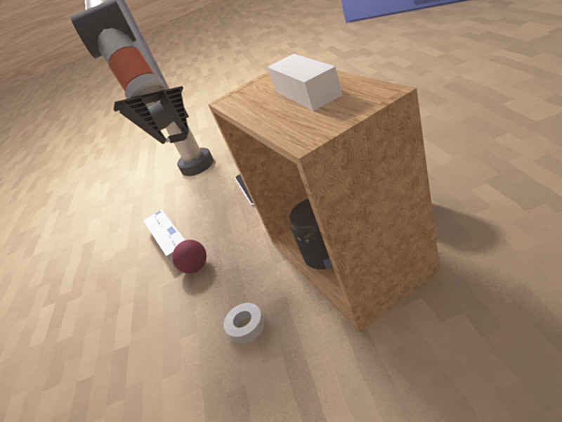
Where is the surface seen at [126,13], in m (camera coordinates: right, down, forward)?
(-0.370, -0.470, 0.963)

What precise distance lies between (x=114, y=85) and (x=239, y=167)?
1996 millimetres

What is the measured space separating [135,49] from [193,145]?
408 millimetres

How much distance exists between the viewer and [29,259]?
3.482 ft

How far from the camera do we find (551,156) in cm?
73.0

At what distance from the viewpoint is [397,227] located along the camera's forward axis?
0.523 meters

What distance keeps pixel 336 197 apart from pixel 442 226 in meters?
0.319

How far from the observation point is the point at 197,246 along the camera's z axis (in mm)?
774

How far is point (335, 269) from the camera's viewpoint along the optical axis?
0.508 meters

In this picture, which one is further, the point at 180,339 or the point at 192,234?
the point at 192,234

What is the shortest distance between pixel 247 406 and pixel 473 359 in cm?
29.9

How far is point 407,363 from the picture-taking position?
1.714 feet

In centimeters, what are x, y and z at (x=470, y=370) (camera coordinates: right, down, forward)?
(23.0, 19.3, 49.1)

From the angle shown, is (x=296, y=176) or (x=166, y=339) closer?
(x=166, y=339)

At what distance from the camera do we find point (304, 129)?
452mm

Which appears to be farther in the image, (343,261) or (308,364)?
(308,364)

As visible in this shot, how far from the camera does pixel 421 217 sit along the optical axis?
539 mm

